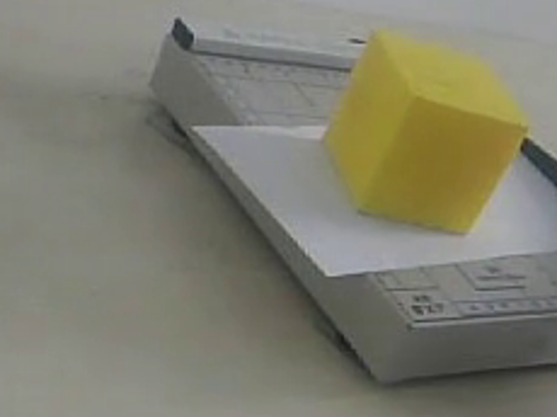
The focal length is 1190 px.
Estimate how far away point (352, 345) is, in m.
0.499
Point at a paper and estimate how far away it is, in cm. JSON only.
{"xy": [286, 168], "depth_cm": 53.3}
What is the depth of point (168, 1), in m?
0.714
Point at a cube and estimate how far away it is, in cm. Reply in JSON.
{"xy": [425, 134], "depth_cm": 50.5}
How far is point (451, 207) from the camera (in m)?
0.534
